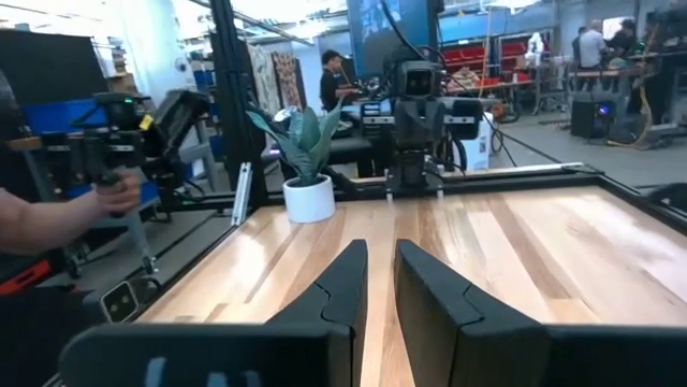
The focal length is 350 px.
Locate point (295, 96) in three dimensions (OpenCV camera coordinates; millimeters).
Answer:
(-739, -1424, 4946)

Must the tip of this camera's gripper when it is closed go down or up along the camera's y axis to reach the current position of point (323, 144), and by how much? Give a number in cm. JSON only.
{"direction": "up", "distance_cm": 11.8}

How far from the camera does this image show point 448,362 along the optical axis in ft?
0.206

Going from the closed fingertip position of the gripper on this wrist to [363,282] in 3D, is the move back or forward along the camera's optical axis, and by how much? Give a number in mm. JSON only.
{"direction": "back", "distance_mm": 29}

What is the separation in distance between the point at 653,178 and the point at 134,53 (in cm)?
481.0

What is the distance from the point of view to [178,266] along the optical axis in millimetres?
569

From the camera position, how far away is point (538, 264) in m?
0.460

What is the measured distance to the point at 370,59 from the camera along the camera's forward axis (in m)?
1.386

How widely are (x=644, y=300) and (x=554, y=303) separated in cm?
9.1

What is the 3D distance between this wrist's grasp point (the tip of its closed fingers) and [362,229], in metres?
0.527

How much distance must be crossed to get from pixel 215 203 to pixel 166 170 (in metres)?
0.133

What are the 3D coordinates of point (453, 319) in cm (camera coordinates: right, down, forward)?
(1.8, 2.1, 6.0)

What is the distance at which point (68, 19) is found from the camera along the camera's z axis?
329.4cm

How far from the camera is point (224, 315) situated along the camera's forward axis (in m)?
0.432

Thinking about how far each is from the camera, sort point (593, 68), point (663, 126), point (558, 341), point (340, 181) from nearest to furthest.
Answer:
point (558, 341) → point (340, 181) → point (663, 126) → point (593, 68)

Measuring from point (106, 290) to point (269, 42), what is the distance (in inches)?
194.24

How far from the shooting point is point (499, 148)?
12.402 feet

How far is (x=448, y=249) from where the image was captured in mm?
527

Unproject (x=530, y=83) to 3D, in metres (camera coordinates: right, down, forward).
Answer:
(2.437, -1.514, 4.629)

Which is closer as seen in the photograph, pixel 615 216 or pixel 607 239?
pixel 607 239

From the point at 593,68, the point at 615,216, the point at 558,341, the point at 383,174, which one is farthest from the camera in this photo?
the point at 593,68

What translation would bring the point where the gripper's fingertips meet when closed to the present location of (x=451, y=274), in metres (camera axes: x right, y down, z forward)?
(0.013, -0.001, -0.029)

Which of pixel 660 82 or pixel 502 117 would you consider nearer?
pixel 660 82

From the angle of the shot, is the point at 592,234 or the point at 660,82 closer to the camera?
the point at 592,234

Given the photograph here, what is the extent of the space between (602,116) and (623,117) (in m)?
0.187

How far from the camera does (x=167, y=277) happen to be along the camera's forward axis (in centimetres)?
53.1

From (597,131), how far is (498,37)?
1728 millimetres
